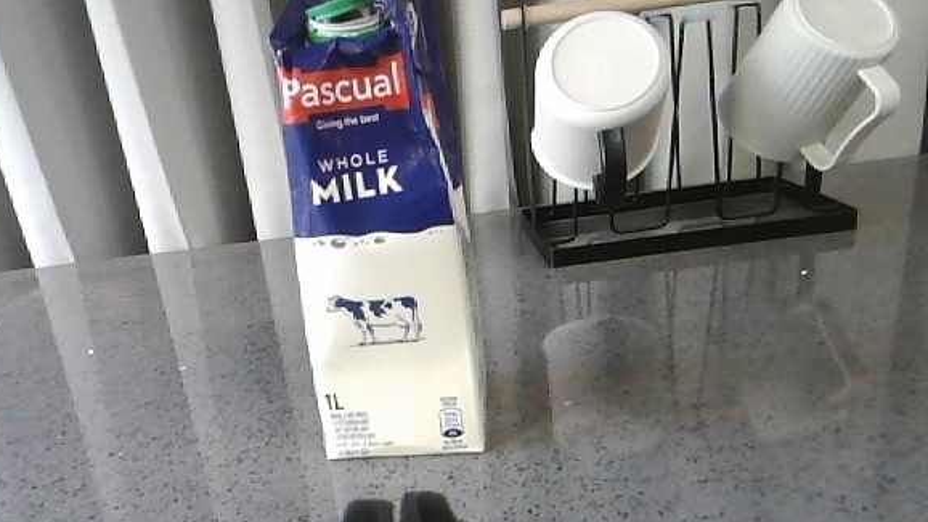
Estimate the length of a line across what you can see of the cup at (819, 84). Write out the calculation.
Real size ≈ 10.9 cm
Edges: (729, 84), (896, 84)
Size in pixels = 896 - 729 = 167 px
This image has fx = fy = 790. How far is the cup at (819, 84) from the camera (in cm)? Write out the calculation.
Distance from the camera = focal length × real size / size in pixels = 790 × 10.9 / 167 = 51.6 cm
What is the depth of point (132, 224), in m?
0.80
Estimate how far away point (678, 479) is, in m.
0.33
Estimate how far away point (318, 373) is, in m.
0.35
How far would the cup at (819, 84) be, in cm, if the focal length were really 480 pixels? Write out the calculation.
Distance from the camera = focal length × real size / size in pixels = 480 × 10.9 / 167 = 31.3 cm
